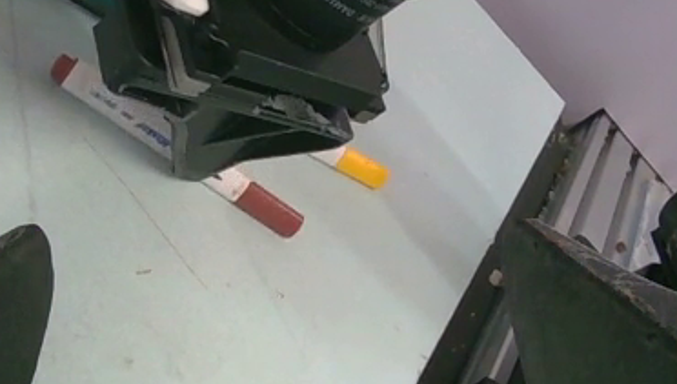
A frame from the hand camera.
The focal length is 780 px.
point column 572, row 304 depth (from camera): 11.8cm
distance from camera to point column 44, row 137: 28.4cm
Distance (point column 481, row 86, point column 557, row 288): 45.2cm
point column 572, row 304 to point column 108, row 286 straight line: 19.1cm
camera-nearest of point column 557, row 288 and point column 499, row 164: point column 557, row 288
